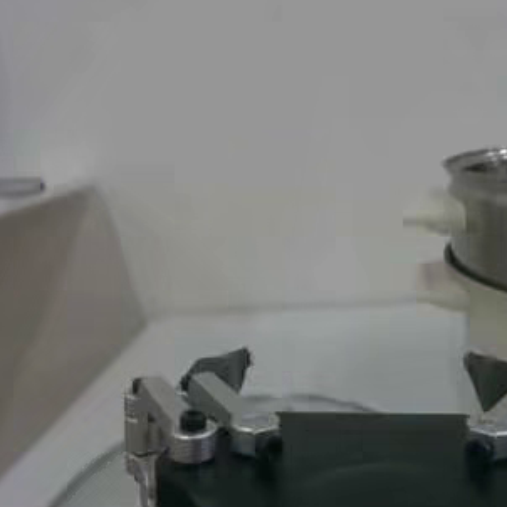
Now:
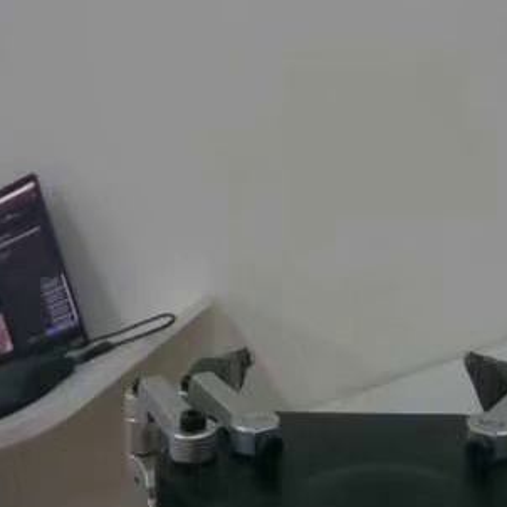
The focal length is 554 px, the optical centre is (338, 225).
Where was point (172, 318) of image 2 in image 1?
[41, 186]
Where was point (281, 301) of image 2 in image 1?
[161, 204]
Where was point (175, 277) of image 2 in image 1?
[57, 147]
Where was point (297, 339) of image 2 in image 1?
[166, 246]
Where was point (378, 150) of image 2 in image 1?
[301, 88]
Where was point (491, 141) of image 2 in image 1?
[407, 117]
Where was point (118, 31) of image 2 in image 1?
out of view
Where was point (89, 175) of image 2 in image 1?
out of view
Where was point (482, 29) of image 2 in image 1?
[434, 7]
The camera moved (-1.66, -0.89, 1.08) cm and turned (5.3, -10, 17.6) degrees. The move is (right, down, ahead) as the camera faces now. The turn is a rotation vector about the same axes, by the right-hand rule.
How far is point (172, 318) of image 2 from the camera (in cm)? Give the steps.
In image 1: (41, 186)
Lens distortion: small
Without the rotation = (41, 186) rotated by (-5.3, 10, -17.6) degrees = (163, 309)
Parallax in x = 163 - 172 = -9 px, too small to triangulate
Depth by eye ~ 63.7 cm
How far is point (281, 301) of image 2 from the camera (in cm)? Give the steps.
In image 1: (161, 204)
Lens distortion: small
Without the rotation = (161, 204) rotated by (-5.3, 10, -17.6) degrees = (270, 293)
Parallax in x = 270 - 281 = -11 px
Pixels from centre = 270 - 338 = -68 px
Depth = (focal length * move right - pixels from centre * move ahead) / parallax = (554 * (-1.66) - (-68) * 1.08) / (-11) = (-919.64 - (-73.44)) / (-11) = -846.2 / (-11) = 76.9 cm
